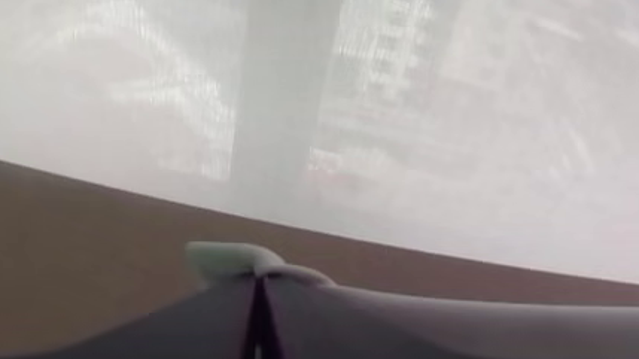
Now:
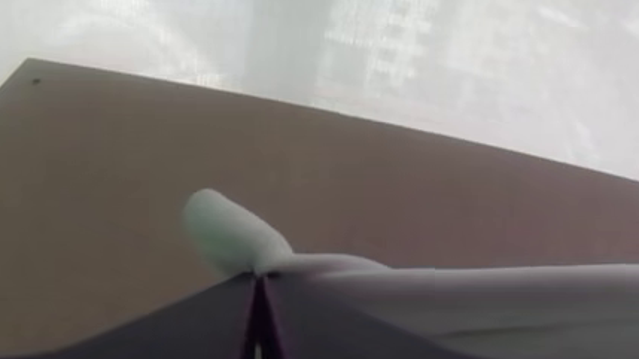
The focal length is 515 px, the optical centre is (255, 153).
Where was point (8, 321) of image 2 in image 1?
out of view
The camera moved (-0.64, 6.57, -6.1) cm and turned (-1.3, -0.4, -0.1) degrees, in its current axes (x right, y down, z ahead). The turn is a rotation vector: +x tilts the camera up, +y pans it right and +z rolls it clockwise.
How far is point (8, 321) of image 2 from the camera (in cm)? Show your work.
Same point in image 1: out of view, so can't triangulate
Depth ≈ 20.2 cm
